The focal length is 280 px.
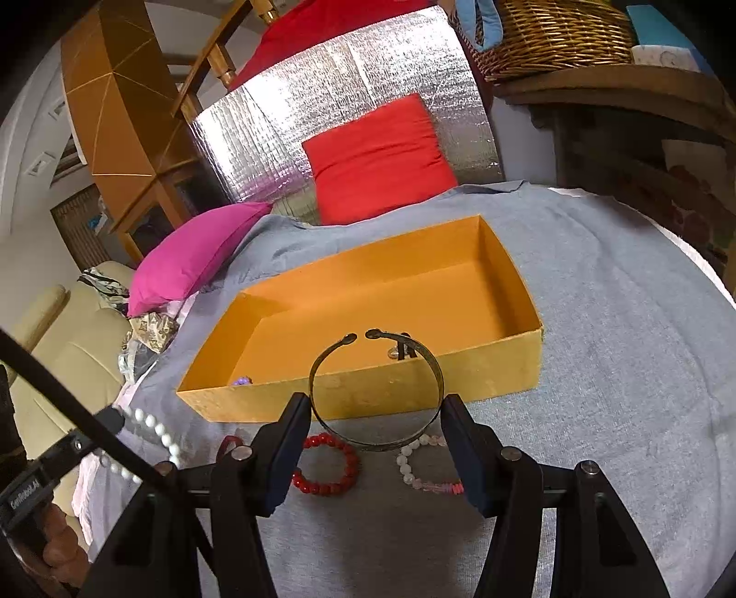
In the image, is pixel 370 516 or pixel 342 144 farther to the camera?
pixel 342 144

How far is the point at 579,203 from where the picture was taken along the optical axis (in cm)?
34.3

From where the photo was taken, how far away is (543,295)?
0.25 meters

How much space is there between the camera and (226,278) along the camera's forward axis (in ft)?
1.96

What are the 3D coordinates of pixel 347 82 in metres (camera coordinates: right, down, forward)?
(-0.078, -0.764, 0.645)

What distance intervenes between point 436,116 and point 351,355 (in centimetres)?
83.0

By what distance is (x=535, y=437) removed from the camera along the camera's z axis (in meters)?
0.16

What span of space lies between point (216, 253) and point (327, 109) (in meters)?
0.60

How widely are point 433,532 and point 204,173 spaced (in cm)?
124.4

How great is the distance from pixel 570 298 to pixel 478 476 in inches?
9.50

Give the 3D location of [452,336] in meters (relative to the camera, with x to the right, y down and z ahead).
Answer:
(0.074, 0.011, 0.256)

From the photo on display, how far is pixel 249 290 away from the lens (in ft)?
1.33

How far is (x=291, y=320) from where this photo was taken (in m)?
0.40

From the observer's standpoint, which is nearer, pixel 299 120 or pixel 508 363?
pixel 508 363

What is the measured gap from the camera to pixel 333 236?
605mm

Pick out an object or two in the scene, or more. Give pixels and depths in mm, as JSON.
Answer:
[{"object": "orange box", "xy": [529, 364], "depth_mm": 166}, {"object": "stiff metal cuff", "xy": [375, 391], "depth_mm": 199}]

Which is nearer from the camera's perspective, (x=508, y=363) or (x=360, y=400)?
(x=508, y=363)

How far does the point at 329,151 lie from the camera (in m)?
0.75
